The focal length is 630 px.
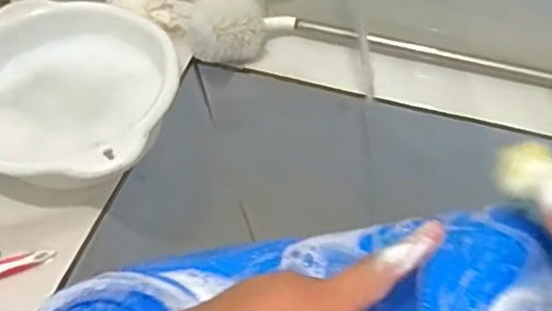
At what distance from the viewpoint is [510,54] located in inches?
25.84

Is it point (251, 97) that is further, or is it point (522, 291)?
point (251, 97)

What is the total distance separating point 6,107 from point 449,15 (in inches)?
17.62

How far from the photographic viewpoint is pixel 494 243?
12.92 inches

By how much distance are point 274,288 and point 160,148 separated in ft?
1.653

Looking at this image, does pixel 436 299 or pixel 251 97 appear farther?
pixel 251 97

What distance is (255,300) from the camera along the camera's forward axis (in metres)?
0.328

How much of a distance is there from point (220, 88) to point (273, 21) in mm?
111

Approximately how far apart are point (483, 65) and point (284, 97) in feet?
0.819

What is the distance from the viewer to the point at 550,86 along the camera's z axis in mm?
668

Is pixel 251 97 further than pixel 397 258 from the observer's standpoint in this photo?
Yes

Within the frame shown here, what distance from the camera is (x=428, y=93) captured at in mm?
710

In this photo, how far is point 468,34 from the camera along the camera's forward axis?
0.655 m

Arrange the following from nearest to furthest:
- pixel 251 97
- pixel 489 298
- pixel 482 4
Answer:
pixel 489 298, pixel 482 4, pixel 251 97

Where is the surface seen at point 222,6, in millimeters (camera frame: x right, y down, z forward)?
(-54, -157, 682)

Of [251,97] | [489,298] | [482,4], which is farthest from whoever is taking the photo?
[251,97]

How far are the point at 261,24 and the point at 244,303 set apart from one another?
433 millimetres

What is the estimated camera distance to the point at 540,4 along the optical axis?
0.602 meters

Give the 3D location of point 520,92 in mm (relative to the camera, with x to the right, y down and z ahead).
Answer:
(276, -71, 679)

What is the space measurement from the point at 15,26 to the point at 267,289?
1.470 ft

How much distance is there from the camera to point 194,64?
0.758m

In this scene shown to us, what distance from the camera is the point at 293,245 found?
0.417m

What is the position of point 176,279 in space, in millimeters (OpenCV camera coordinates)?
(-58, 75, 406)
